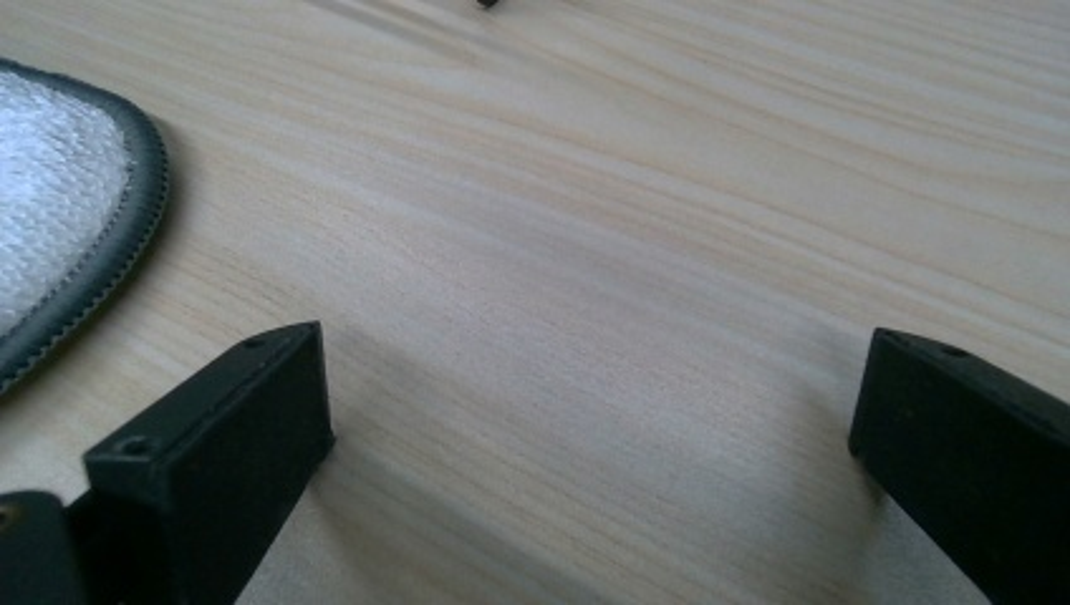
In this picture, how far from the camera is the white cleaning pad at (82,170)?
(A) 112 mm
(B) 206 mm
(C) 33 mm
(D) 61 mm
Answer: (A) 112 mm
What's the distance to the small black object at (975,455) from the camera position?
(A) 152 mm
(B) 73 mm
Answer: (B) 73 mm
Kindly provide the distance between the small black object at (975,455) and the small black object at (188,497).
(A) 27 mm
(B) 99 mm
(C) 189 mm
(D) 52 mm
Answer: (B) 99 mm
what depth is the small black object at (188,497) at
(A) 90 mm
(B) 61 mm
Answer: (B) 61 mm
